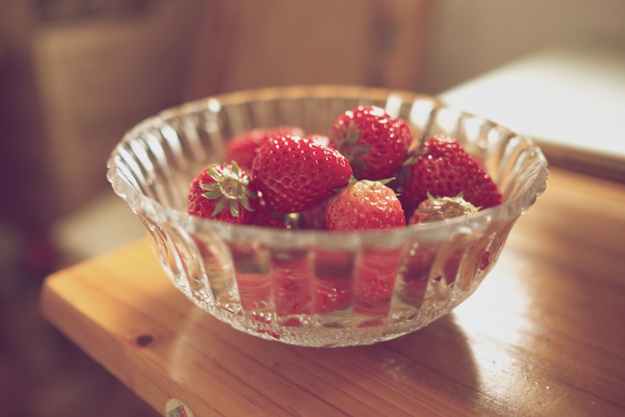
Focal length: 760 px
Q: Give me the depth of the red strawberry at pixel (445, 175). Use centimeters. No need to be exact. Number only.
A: 28
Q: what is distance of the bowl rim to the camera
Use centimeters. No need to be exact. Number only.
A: 23
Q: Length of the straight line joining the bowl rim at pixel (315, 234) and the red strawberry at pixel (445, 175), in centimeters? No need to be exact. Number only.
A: 8
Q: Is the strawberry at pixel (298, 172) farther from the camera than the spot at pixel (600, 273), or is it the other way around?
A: spot at pixel (600, 273)
